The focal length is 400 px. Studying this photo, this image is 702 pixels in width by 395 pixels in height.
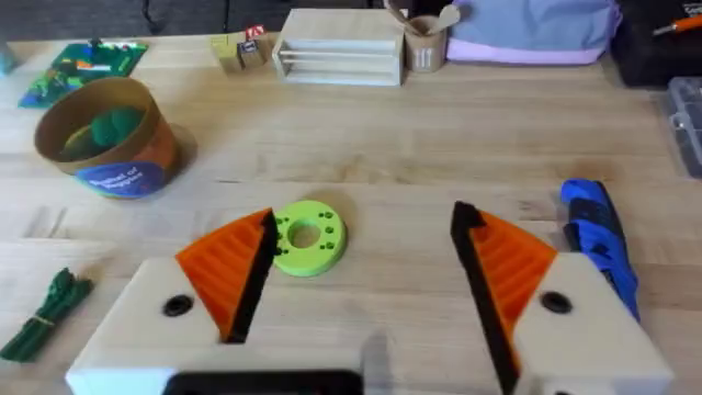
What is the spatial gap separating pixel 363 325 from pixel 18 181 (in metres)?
0.530

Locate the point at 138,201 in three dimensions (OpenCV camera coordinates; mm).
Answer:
(-282, 11, 521)

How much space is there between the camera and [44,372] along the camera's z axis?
41.3 cm

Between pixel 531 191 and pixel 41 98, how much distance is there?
2.454 feet

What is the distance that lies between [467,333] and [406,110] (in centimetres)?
30.3

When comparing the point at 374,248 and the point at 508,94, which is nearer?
the point at 374,248

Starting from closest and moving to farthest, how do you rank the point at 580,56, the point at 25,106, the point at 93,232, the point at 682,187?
the point at 682,187 < the point at 93,232 < the point at 580,56 < the point at 25,106

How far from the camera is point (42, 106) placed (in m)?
0.643

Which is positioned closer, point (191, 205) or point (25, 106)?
point (191, 205)

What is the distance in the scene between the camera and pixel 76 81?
0.649 meters

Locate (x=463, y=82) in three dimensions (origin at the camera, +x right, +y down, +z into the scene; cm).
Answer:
(15.4, -15.6, 57.2)

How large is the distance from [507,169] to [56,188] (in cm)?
59.7

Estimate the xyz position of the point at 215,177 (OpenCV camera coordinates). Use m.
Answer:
(-0.185, -0.020, 0.529)

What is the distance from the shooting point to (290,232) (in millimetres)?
453

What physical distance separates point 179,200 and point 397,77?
1.110 ft

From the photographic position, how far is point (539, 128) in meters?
0.512

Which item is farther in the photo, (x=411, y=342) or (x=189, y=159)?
(x=189, y=159)

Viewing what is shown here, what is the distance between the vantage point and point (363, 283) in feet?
1.402

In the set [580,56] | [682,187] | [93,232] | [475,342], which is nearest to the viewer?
[475,342]

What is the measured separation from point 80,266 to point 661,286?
63.2 centimetres

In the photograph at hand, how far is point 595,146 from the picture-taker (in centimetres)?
48.8

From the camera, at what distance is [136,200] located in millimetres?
522

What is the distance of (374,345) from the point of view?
39.2 centimetres
